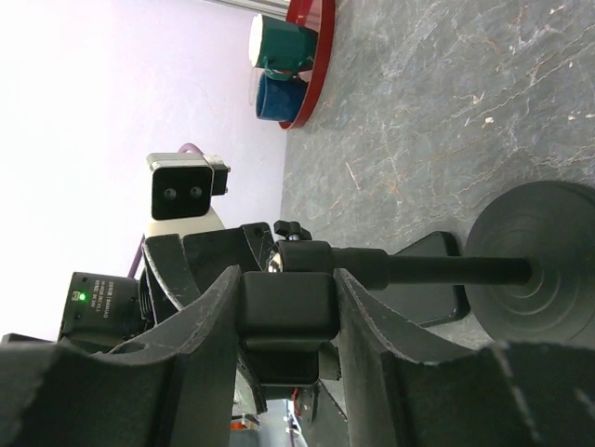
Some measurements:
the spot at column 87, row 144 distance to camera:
30.9in
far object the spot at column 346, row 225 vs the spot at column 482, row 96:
the spot at column 346, row 225
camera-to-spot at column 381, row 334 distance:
3.2in
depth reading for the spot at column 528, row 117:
9.6in
